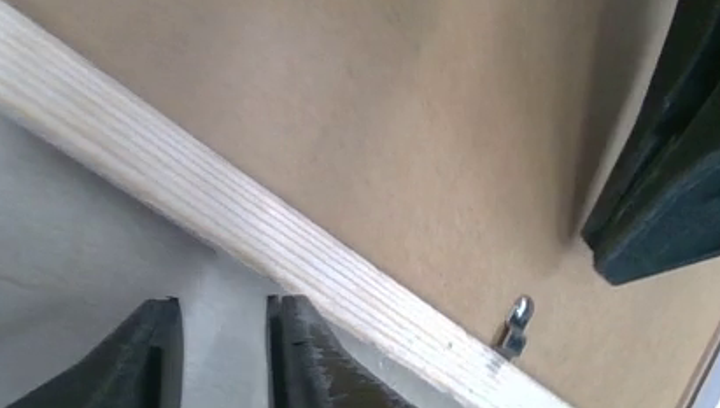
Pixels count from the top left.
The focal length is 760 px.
Query: From the camera's point of view, is pixel <97, 84> or pixel <447, 39> farther away?
Result: Pixel <447, 39>
Query: What's the z-distance of pixel <510, 338> from the camera in mm?
Result: Around 207 mm
Query: If you measured from the camera, would pixel <528, 123> or pixel <698, 20> be closer?
Result: Pixel <698, 20>
Query: Estimate how far from the lens pixel <402, 326> is. (in mm)
Result: Around 176 mm
